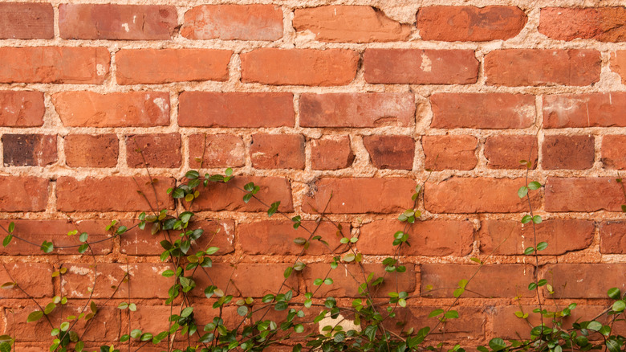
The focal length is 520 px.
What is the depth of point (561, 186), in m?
0.903
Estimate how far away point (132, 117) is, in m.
0.902
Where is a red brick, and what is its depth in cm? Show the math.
Location: (116, 22)
Endpoints: (58, 21), (176, 22)
Size in pixels = √((176 − 58)² + (22 − 21)²) = 118 px
Actual size ≈ 20.5 cm
Distance from the camera = focal length × actual size ÷ size in pixels = 520 × 20.5 ÷ 118 = 90.3 cm
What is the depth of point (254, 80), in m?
0.903
